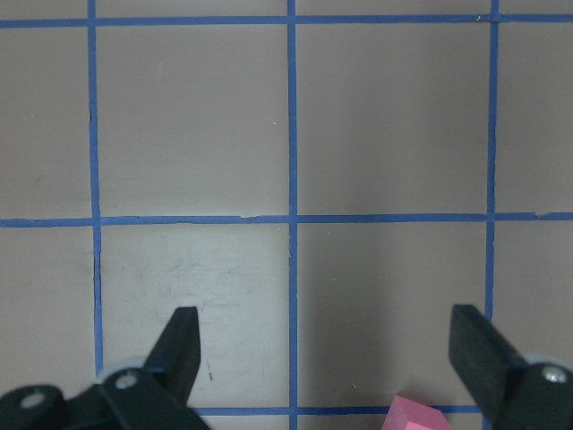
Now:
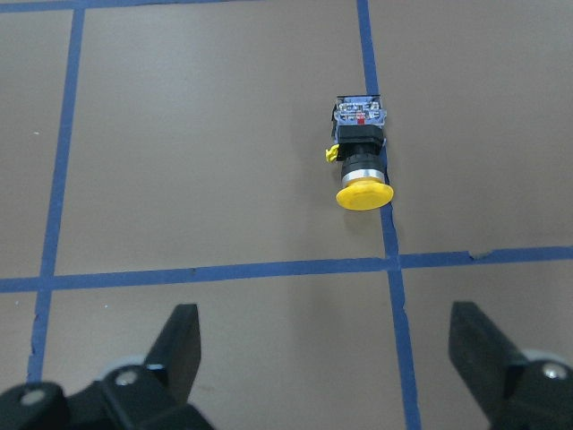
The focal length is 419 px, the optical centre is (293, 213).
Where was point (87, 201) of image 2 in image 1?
[310, 170]
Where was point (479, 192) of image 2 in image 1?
[548, 176]
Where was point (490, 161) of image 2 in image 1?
[559, 156]
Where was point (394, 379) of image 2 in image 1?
[482, 278]
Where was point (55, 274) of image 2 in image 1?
[297, 214]
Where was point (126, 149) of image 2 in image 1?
[332, 136]
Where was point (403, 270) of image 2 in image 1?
[495, 223]
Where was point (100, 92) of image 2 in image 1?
[312, 94]
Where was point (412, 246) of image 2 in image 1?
[502, 207]
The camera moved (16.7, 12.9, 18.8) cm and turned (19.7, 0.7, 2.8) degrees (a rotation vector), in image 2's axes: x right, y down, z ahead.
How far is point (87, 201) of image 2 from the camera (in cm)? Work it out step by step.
Match in image 1: (310, 170)
Lens distortion: small
Corrected for the turn = (310, 170) rotated by (-19.7, -0.7, -2.8) degrees = (307, 315)
Parallax in x = 307 - 87 = 220 px
Pixels from centre = 307 - 293 = 14 px
Depth = (focal length * move right - pixels from centre * move ahead) / parallax = (419 * 16.7 - 14 * 18.8) / 220 = (6997.3 - 263.2) / 220 = 6734.1 / 220 = 30.6 cm
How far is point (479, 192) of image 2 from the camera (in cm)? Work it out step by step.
Match in image 1: (548, 176)
Lens distortion: small
Corrected for the turn = (548, 176) rotated by (-19.7, -0.7, -2.8) degrees = (549, 309)
Parallax in y = 309 - 192 = 117 px
Pixels from centre = 309 - 213 = 96 px
Depth = (focal length * move down - pixels from centre * move ahead) / parallax = (419 * 12.9 - 96 * 18.8) / 117 = (5405.1 - 1804.8) / 117 = 3600.3 / 117 = 30.8 cm
